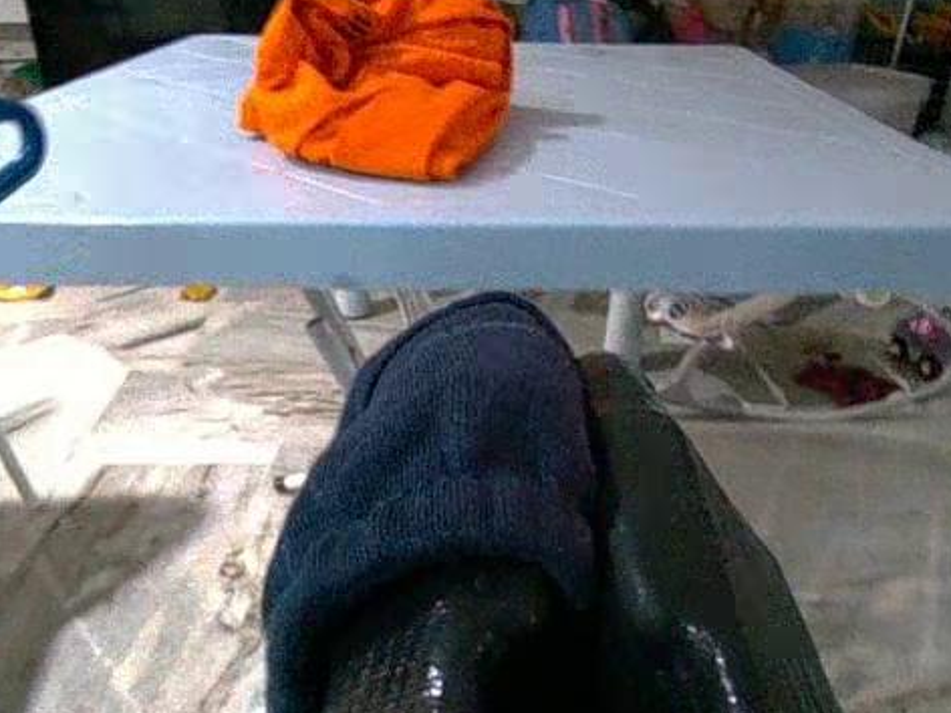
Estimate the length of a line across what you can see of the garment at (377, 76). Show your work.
Physical size ~ 18.1 cm
Edges: (257, 59), (509, 95)
Apparent size = sqrt((509 - 257)**2 + (95 - 59)**2) = 255 px
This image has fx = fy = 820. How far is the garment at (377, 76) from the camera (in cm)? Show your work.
Depth = focal length * physical size / apparent size = 820 * 18.1 / 255 = 58.2 cm
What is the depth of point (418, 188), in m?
0.521
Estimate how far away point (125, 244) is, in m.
0.485
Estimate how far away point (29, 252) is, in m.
0.489
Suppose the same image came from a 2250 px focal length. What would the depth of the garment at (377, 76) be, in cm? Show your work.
Depth = focal length * physical size / apparent size = 2250 * 18.1 / 255 = 159.7 cm
